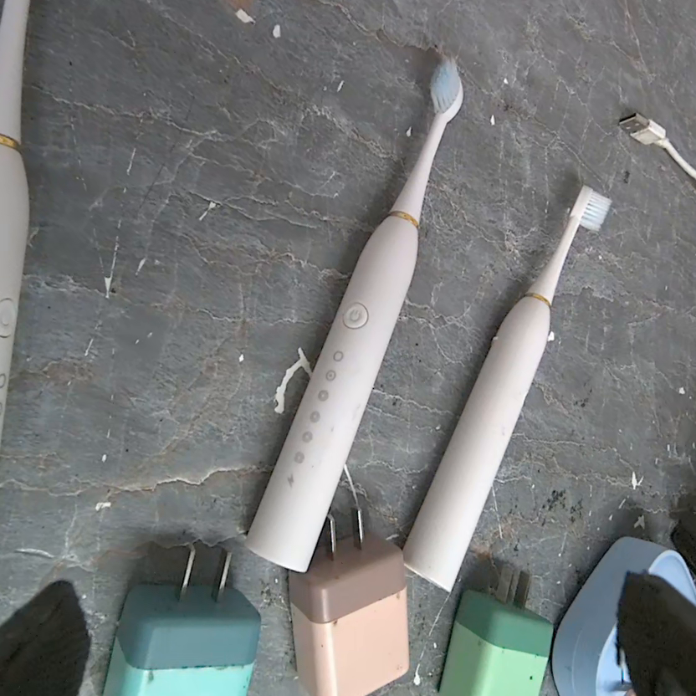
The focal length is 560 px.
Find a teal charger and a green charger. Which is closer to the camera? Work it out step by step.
Teal charger: pixel (187, 636), depth: about 17.5 cm
Green charger: pixel (500, 643), depth: about 24.2 cm
Compare the depths: 17.5 < 24.2
Closer to the camera: teal charger
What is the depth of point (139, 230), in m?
0.199
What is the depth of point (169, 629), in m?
0.173
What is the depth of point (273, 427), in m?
0.221
